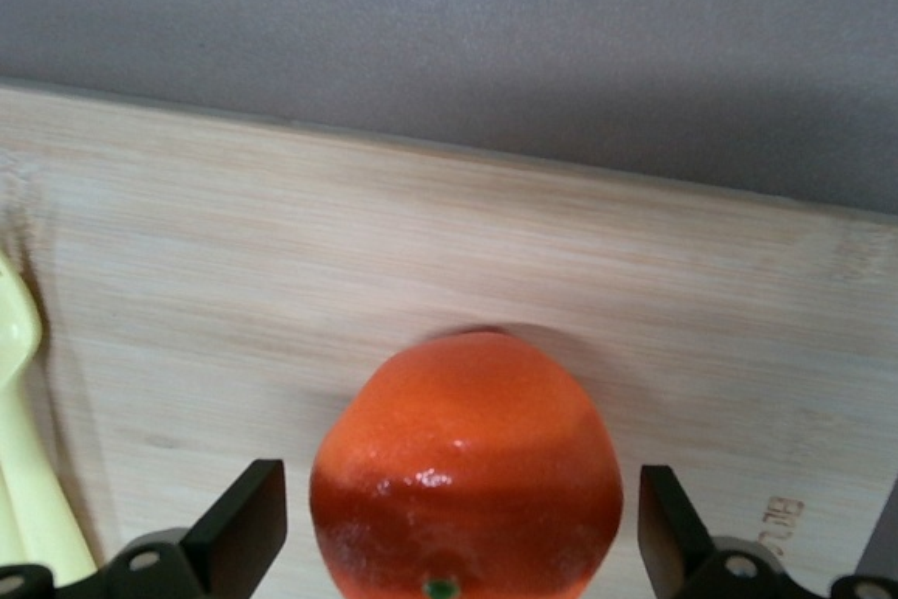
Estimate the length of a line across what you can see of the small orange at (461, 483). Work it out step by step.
Real size ≈ 7.2 cm
Edge pixels: (310, 483), (621, 483)
Size in the image = 621 − 310 = 311 px
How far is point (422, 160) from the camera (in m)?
0.156
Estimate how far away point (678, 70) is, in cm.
15.2
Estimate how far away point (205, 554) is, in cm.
11.4
